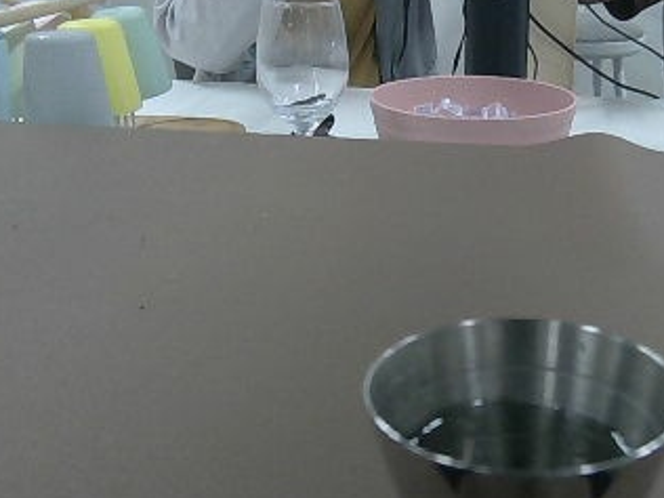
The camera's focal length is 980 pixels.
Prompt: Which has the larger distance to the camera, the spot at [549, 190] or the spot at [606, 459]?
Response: The spot at [549, 190]

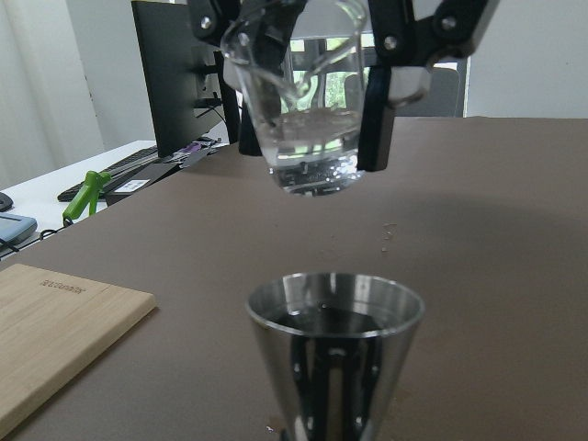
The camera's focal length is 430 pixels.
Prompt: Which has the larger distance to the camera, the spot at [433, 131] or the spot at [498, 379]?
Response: The spot at [433, 131]

